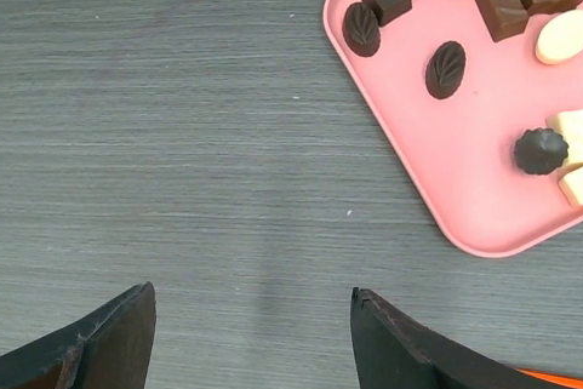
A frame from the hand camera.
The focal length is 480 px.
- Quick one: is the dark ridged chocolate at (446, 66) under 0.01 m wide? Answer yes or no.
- no
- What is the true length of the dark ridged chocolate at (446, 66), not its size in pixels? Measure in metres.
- 0.036 m
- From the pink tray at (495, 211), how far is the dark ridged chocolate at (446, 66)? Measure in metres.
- 0.099 m
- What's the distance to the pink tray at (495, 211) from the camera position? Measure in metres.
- 0.303 m
